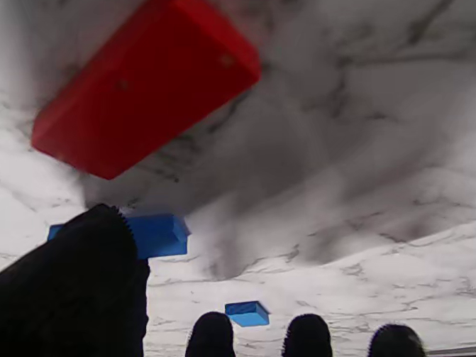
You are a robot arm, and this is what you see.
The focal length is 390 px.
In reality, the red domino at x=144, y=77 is 2.0 cm wide.
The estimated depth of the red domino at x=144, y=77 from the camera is 6.2 cm.
